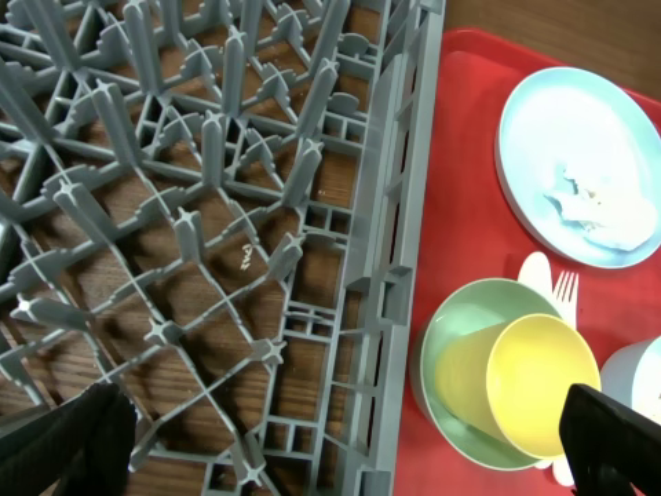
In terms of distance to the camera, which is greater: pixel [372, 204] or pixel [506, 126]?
pixel [506, 126]
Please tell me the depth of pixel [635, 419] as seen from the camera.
approx. 7.3 centimeters
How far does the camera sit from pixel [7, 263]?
approx. 26.3 centimeters
